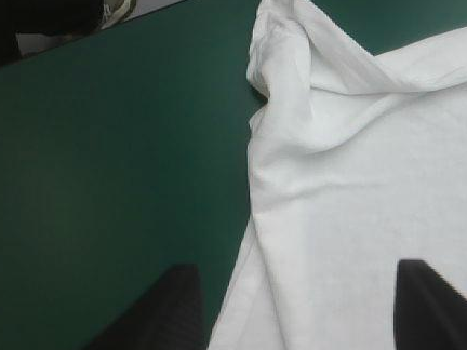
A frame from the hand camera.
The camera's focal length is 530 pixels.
Q1. What depth would a depth sensor at the camera report for the small twisted peak at column 281, row 24? A rough figure will do.
A1. About 478 mm

Q2. left/right + up/down from the gripper's centerline to the small twisted peak at column 281, row 24
A rough figure will do.
A2. Left by 8 mm, then up by 16 mm

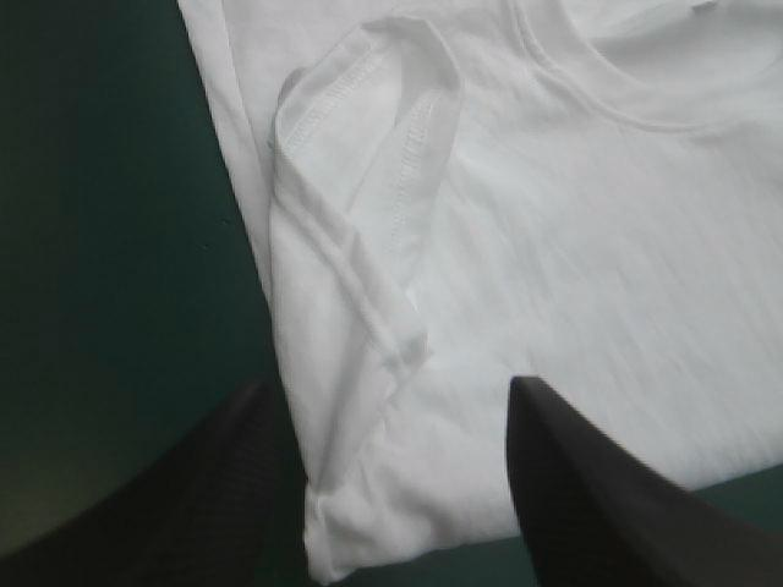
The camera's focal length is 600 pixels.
Q3. What depth would a depth sensor at the camera report for the curved neckline at column 612, row 98? A rough figure will do.
A3. About 306 mm

Q4. left/right + up/down from the gripper's centerline to the curved neckline at column 612, row 98
A rough figure will do.
A4. Right by 114 mm, then up by 41 mm

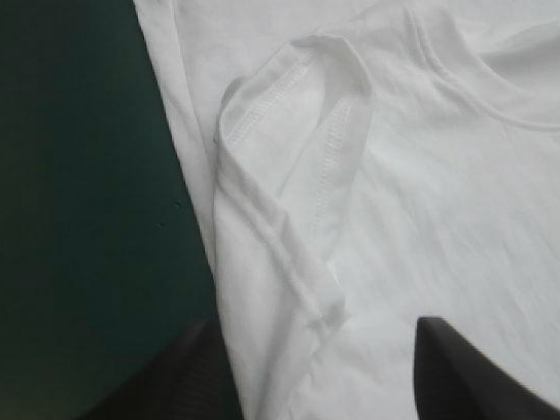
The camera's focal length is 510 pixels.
Q5. What depth would a depth sensor at the camera report for the T-shirt at column 482, row 206? A rough figure will do.
A5. About 290 mm

